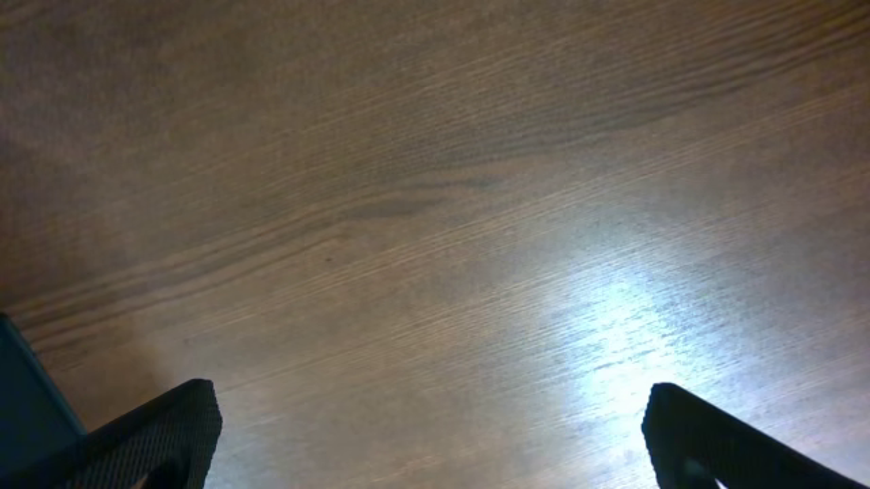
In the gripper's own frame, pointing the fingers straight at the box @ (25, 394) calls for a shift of 260 mm to the left and 133 mm down.
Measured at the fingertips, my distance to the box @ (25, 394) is 323 mm.
